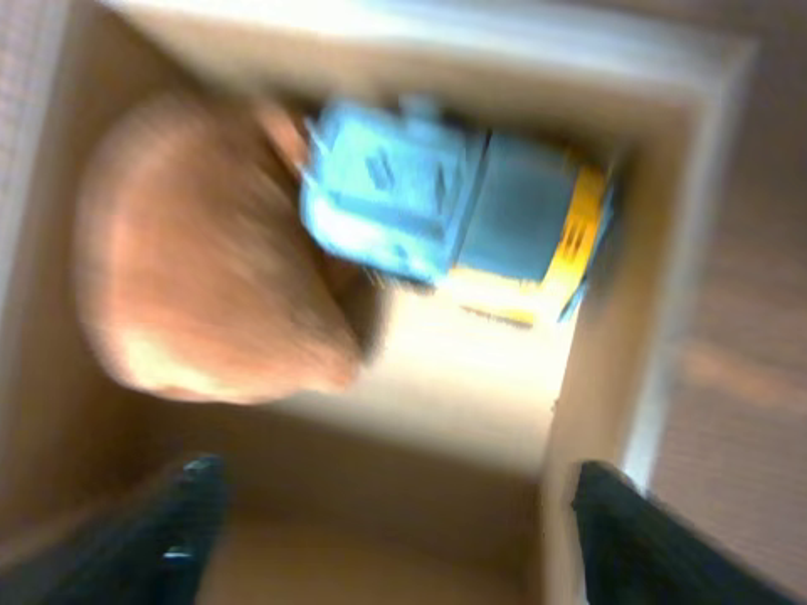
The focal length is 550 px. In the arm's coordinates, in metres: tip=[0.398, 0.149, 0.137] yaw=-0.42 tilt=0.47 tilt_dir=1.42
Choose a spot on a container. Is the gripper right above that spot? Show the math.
Container: pixel (404, 478)
Going straight down, the gripper lands at: (439, 389)
Error right in the picture: about -0.015 m
Error up in the picture: about -0.040 m
Picture right, in the arm's axes = (cos(yaw), sin(yaw)) = (cos(-0.42), sin(-0.42)) = (0.913, -0.408)
Picture up, in the arm's axes = (-sin(yaw), cos(yaw)) = (0.408, 0.913)
Move = error right * picture right + error up * picture up = -0.015 * (0.913, -0.408) + (-0.040) * (0.408, 0.913) = (-0.030, -0.030) m
Goal = tip + move = (0.398, 0.149) + (-0.030, -0.030) = (0.368, 0.119) m
Distance to move = sqrt((-0.030)^2 + (-0.030)^2) = 0.042 m
Lined up (within 0.02 m)? 0.042 >= 0.02, so no
